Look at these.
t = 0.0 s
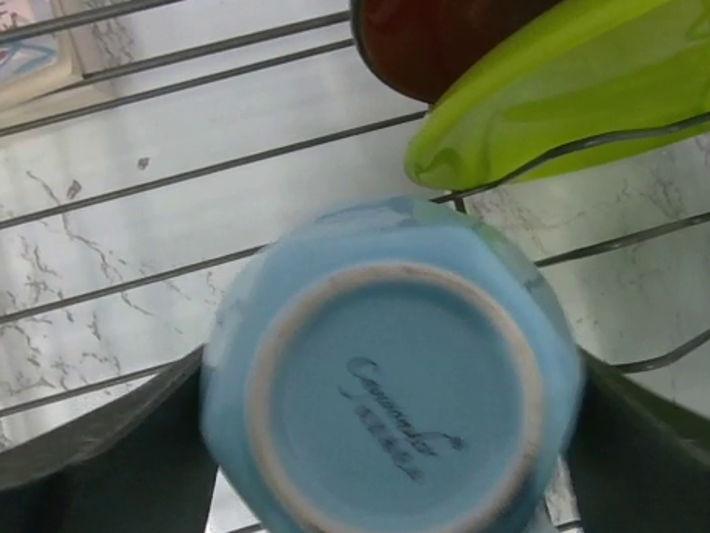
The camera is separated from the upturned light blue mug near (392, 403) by 9.8 centimetres.
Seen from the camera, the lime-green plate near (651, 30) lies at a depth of 10.3 centimetres.
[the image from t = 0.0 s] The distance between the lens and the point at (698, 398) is 22.5 centimetres.
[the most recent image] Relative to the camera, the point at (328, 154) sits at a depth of 23.2 centimetres.
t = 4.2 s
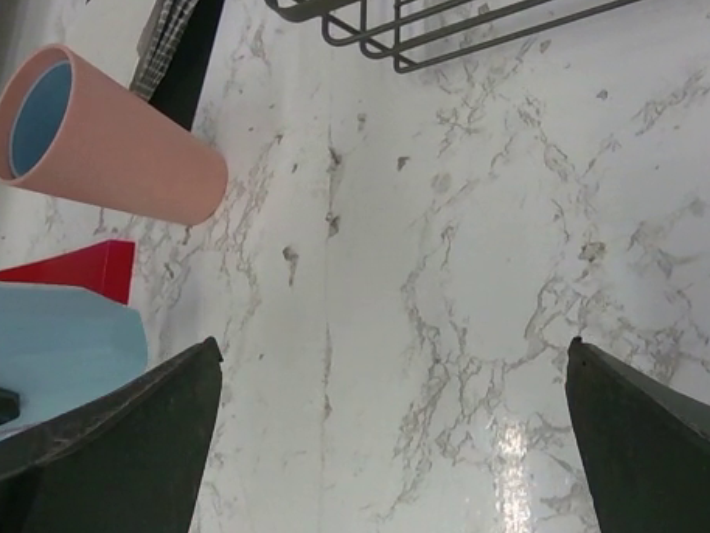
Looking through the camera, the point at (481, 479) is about 28.9 centimetres away.
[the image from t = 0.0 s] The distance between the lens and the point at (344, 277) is 9.7 centimetres.
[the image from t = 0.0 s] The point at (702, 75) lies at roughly 13.2 centimetres from the camera.
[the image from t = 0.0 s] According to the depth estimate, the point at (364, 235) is 10.1 centimetres from the camera.
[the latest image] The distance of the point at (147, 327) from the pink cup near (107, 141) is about 15.3 centimetres.
